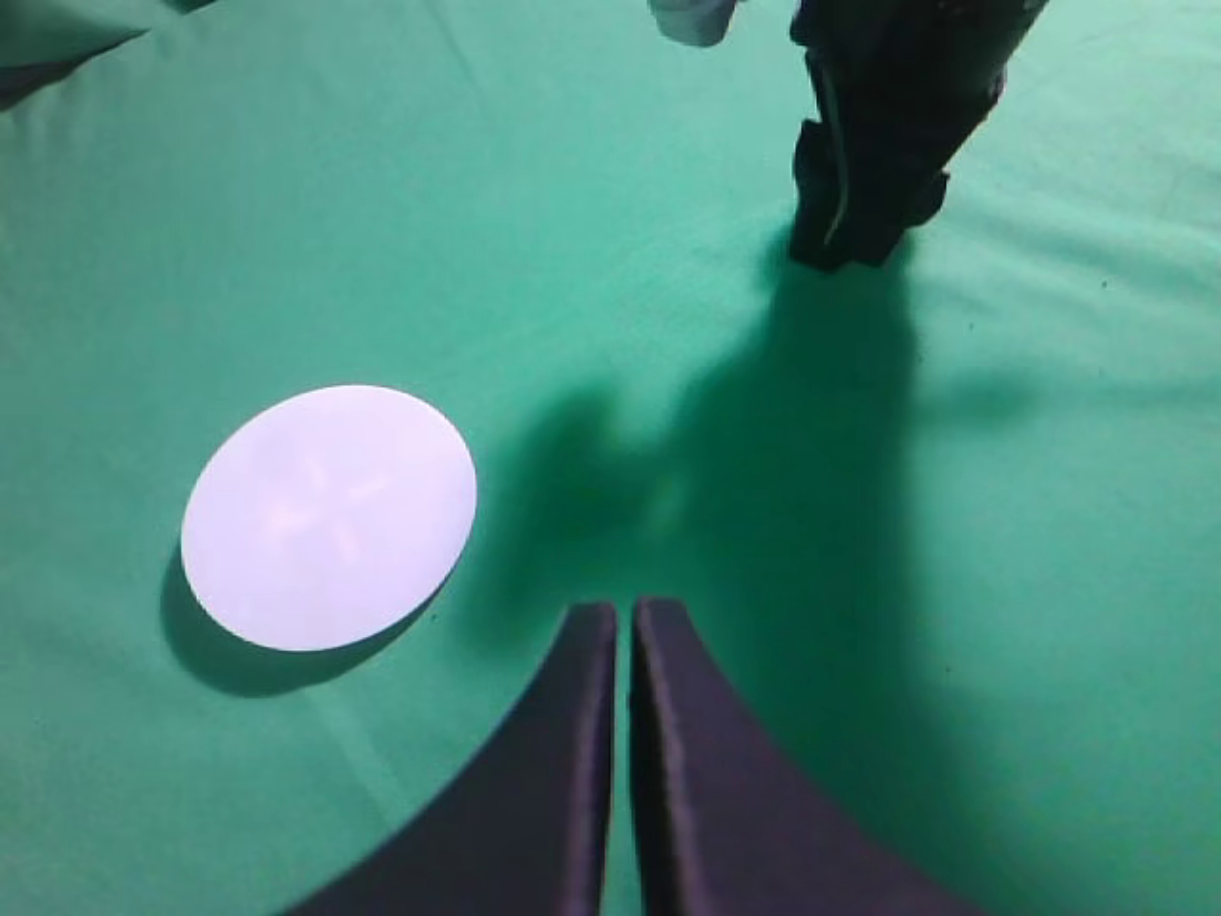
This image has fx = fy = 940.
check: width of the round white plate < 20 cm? Yes.
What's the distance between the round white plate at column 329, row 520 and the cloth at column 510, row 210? 17.6 cm.
